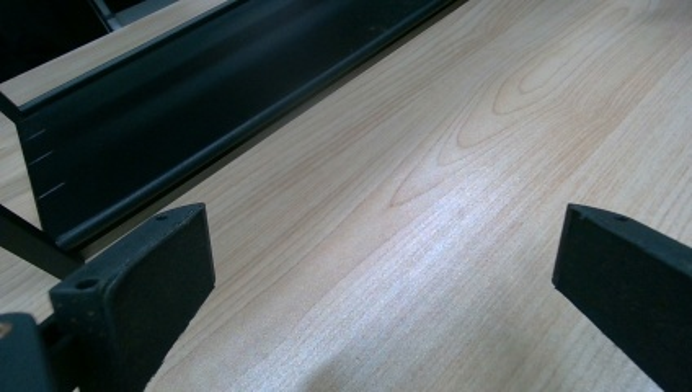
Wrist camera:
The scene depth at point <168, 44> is 35.5 cm.
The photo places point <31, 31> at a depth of 129.6 cm.
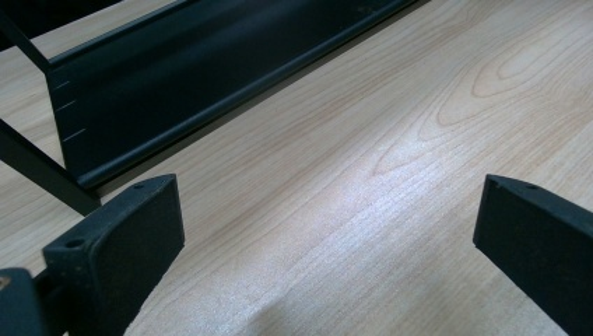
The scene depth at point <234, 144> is 22.1 cm.
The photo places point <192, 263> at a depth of 17.0 cm.
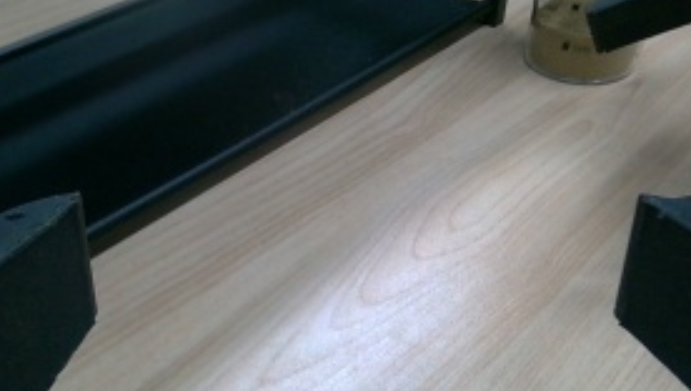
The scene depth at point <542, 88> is 27.5 cm.
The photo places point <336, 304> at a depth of 18.0 cm.
